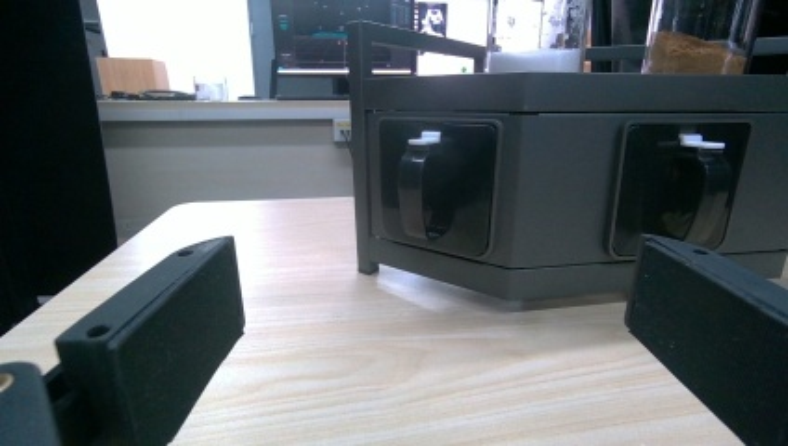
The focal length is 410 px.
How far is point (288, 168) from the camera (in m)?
1.562
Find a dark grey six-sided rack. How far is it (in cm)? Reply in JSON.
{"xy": [567, 186], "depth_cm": 22.0}
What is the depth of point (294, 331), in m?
0.223
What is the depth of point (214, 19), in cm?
342.3
